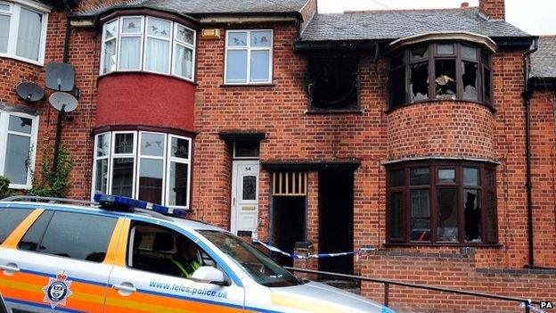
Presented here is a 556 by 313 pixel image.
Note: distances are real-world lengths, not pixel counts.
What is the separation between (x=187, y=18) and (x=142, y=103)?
2.54 metres

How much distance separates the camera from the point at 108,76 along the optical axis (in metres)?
13.4

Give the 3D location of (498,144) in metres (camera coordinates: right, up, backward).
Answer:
(5.31, 0.28, -12.88)

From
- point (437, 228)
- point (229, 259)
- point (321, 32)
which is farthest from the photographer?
point (321, 32)

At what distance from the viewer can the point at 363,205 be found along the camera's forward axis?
1293 centimetres

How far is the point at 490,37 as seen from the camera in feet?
42.8

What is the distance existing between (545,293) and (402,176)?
13.6 feet

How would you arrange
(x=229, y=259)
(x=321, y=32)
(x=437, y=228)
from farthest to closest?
(x=321, y=32)
(x=437, y=228)
(x=229, y=259)

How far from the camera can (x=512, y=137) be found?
508 inches

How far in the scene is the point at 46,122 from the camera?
1373 cm

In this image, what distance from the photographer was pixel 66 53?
14023 millimetres

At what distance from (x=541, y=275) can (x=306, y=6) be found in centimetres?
914

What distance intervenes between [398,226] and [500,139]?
10.8 feet

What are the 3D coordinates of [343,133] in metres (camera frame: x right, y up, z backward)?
(1.62, 0.57, -13.28)

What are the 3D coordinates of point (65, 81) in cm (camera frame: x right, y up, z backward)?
(-535, 188, -1348)

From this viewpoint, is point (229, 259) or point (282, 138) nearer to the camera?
point (229, 259)

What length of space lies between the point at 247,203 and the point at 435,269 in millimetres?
5382

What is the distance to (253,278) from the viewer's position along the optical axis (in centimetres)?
477

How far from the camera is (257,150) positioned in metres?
14.1

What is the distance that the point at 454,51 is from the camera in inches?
492

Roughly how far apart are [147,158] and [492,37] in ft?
29.0

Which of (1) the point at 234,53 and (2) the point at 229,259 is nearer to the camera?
(2) the point at 229,259
